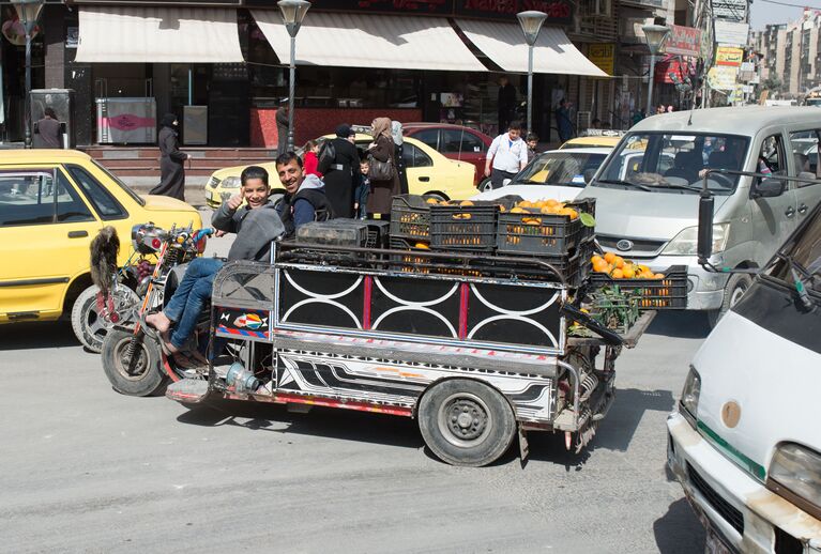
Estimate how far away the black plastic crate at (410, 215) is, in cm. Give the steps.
Edges: (411, 194), (411, 241)
Real span ≈ 30.5 cm
Span in the image = 241 - 194 = 47 px
Focal length ≈ 1020 px
Depth = focal length · real span / span in the image = 1020 · 30.5 / 47 = 661.9 cm
